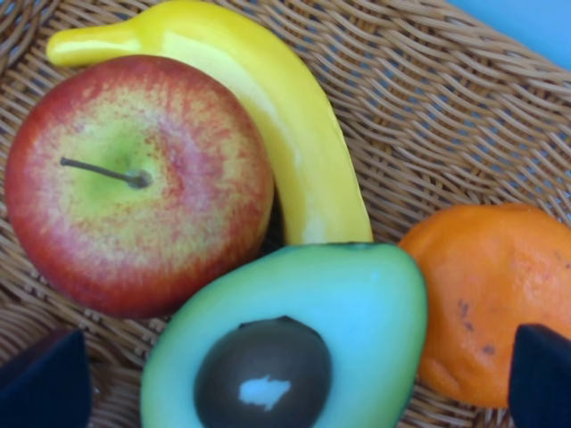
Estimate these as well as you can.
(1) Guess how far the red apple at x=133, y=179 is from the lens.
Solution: Approximately 14.5 cm.
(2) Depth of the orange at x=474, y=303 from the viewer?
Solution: The orange at x=474, y=303 sits about 16.7 cm away.
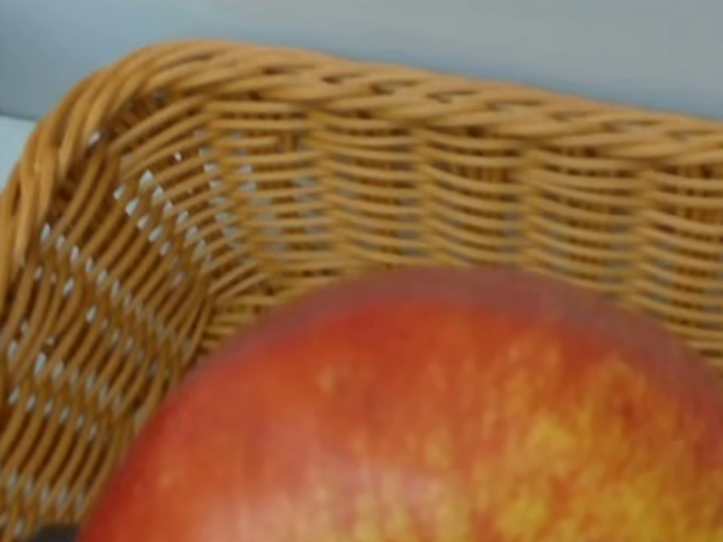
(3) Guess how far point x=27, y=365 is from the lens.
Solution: Approximately 23.2 cm.
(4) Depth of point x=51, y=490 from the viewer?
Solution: Point x=51, y=490 sits about 23.9 cm away.
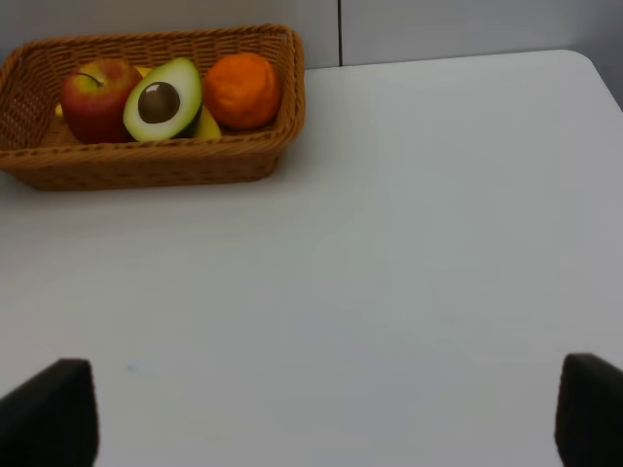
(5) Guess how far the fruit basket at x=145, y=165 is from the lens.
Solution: Approximately 52.1 cm.
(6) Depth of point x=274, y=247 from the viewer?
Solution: Point x=274, y=247 sits about 50.3 cm away.
